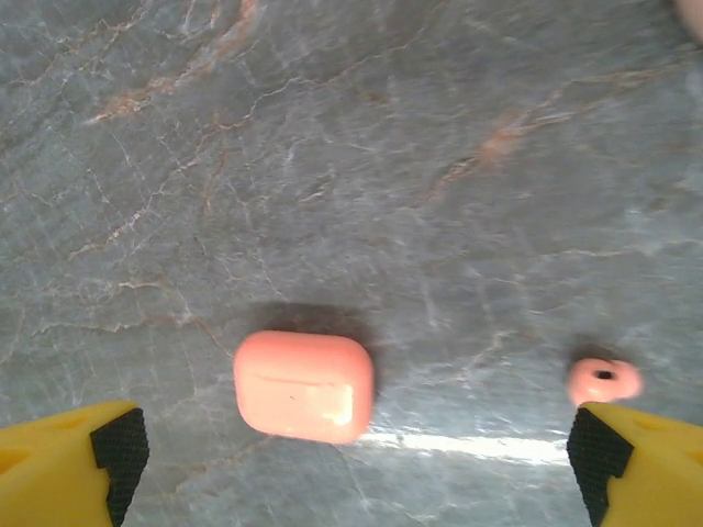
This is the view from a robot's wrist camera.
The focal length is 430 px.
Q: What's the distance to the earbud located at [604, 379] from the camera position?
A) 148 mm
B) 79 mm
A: A) 148 mm
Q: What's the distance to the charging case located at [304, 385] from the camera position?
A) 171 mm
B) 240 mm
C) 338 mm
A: A) 171 mm
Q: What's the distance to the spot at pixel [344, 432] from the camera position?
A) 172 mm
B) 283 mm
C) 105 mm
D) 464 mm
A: A) 172 mm
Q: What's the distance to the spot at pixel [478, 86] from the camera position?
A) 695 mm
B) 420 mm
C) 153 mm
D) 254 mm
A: C) 153 mm
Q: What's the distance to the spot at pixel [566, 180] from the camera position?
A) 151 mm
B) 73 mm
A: A) 151 mm
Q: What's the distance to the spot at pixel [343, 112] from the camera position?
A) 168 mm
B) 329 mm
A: A) 168 mm
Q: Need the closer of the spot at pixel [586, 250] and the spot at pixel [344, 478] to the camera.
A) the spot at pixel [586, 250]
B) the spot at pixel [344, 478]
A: A) the spot at pixel [586, 250]
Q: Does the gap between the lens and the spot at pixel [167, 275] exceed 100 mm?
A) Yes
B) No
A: A) Yes
